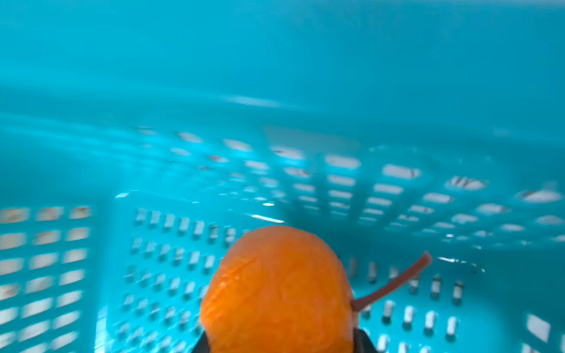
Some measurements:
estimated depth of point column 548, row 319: 97 mm
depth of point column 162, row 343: 156 mm
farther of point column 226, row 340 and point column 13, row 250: point column 13, row 250
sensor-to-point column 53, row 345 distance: 144 mm
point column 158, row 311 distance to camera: 156 mm
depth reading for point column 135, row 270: 159 mm
